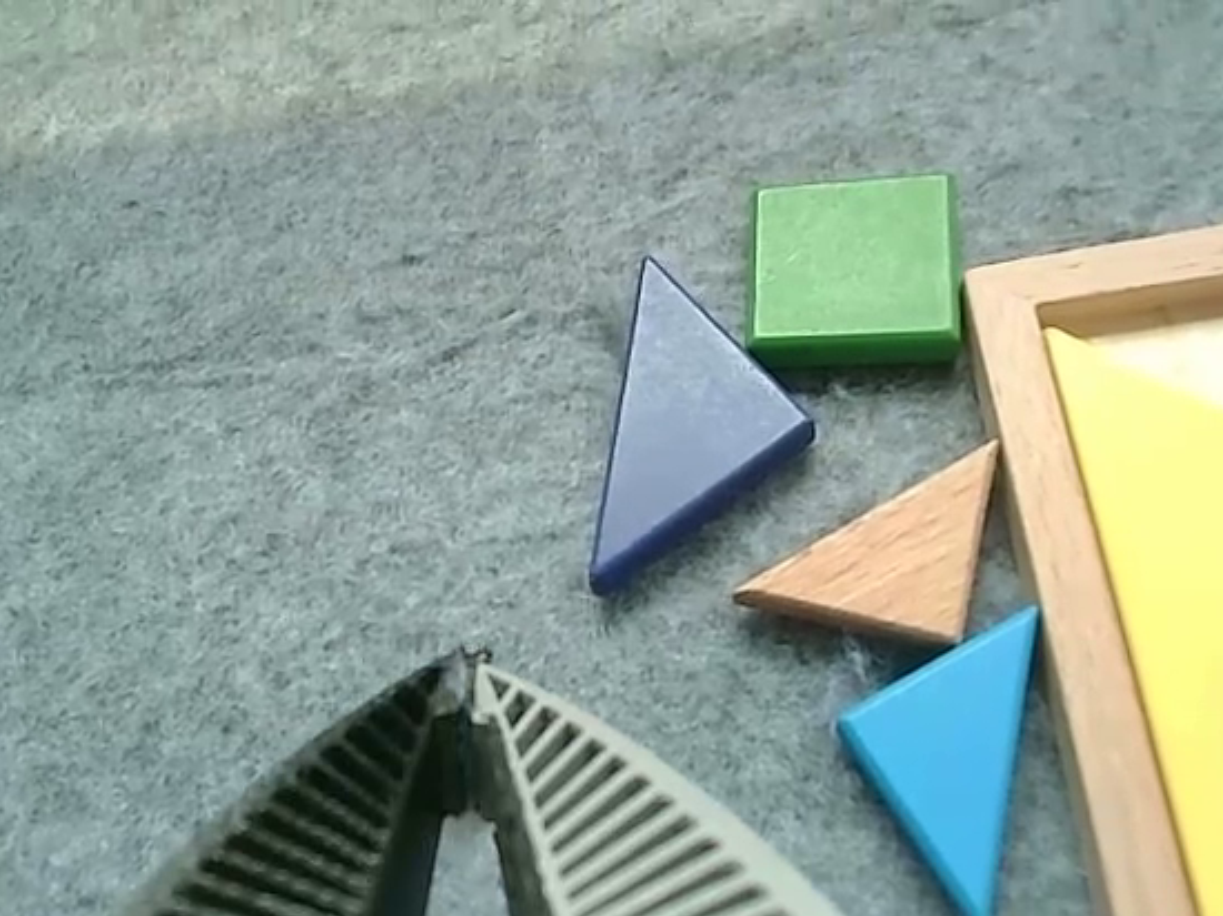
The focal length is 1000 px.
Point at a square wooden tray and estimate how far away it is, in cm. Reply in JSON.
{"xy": [1146, 294], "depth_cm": 16.0}
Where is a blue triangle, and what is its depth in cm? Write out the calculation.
Pixel: (708, 423)
Edge pixels: (616, 425), (795, 456)
Apparent size = √((795 − 616)² + (456 − 425)²) = 182 px
True size ≈ 3.1 cm
Depth = focal length × true size / apparent size = 1000 × 3.1 / 182 = 17.0 cm
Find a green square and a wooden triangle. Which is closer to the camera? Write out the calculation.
Green square: pixel (854, 267), depth ≈ 17.3 cm
Wooden triangle: pixel (890, 576), depth ≈ 15.2 cm
Depths: 15.2 < 17.3
Closer: wooden triangle
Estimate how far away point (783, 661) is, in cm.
16.1
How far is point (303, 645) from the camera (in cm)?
18.5
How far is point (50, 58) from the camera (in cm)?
26.9
